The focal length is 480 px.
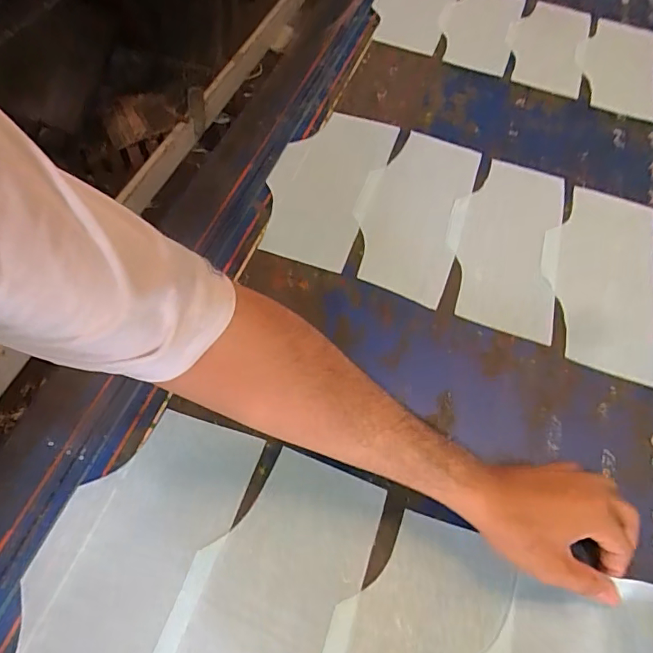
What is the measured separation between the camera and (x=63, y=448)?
1.360 feet

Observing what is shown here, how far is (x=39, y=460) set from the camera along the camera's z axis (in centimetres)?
40.5

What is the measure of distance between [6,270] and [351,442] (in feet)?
0.81

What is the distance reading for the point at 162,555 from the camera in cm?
37.9

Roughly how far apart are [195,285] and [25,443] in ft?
0.85

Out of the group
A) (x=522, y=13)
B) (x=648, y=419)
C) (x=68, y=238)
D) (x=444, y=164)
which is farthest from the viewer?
(x=522, y=13)

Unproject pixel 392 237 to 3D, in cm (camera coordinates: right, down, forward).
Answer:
(7.7, -10.8, 60.1)

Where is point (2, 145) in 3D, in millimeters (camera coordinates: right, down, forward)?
(-154, -86, 214)

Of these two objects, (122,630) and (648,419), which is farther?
(648,419)

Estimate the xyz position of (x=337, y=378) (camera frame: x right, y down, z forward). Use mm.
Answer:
(6, 37, 341)

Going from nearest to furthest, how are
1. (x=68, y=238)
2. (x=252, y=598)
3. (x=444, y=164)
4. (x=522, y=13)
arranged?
(x=68, y=238) < (x=252, y=598) < (x=444, y=164) < (x=522, y=13)

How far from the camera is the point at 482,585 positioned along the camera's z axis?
410 mm

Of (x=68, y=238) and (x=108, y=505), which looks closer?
(x=68, y=238)

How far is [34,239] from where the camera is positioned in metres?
0.22

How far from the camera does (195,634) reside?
0.36 meters

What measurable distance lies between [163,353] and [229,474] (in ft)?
0.59

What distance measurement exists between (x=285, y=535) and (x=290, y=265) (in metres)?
0.30

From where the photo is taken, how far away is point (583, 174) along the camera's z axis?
0.72m

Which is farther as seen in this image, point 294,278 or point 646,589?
point 294,278

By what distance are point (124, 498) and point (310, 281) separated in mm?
301

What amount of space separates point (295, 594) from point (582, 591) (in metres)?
0.22

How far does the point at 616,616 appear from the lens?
0.40 m

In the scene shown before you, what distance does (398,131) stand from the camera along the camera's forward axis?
2.341 ft
